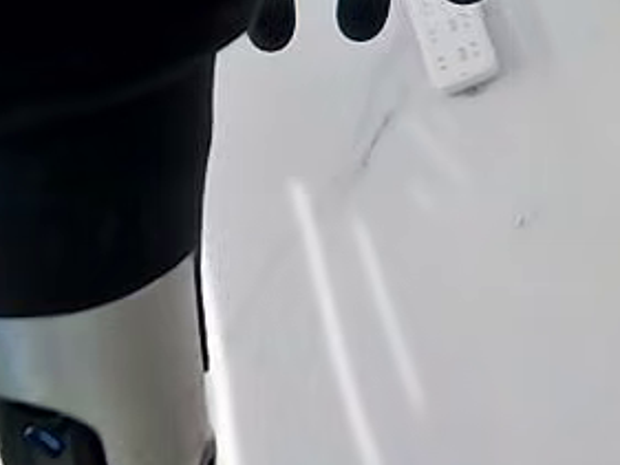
Prompt: Please tell me the depth of the spot at pixel (618,303) as seen from the camera.
Response: 64.4 centimetres

Prompt: am i right that the spot at pixel (506,437) is further from camera than the spot at pixel (164,404)
Response: Yes

Prompt: Distance, the spot at pixel (356,364) to the spot at pixel (164,404)?
Response: 65.9 centimetres

Prompt: What's the as-the-crow-flies distance from the spot at pixel (226,366) to the spot at pixel (506,437)?
Response: 29.5 centimetres

Prompt: Please tell me the depth of the spot at pixel (226,366) as seen from the camera.
Response: 76.7 centimetres

